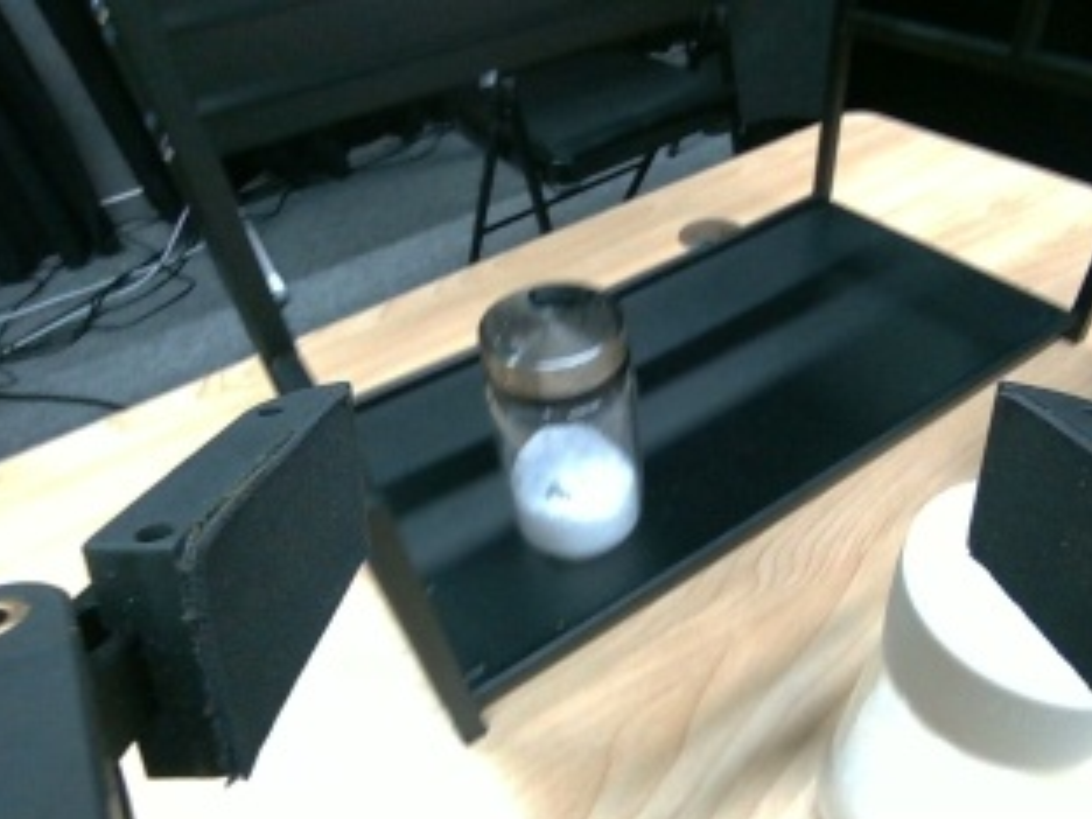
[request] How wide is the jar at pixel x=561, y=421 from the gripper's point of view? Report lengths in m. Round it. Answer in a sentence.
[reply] To grasp the jar at pixel x=561, y=421, the gripper must open about 0.05 m.
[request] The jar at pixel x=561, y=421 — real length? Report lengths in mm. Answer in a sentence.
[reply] Judging from the image, the jar at pixel x=561, y=421 is about 112 mm long.
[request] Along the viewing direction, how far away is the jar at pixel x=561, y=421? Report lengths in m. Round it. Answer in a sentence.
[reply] From where the picture was taken, the jar at pixel x=561, y=421 is about 0.27 m away.
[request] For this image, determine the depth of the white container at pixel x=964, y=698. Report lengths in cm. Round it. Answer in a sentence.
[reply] The white container at pixel x=964, y=698 has a depth from the camera of 16 cm.
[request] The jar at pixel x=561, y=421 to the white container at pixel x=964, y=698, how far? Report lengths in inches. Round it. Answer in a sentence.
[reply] The distance separating the jar at pixel x=561, y=421 and the white container at pixel x=964, y=698 is roughly 6 in.
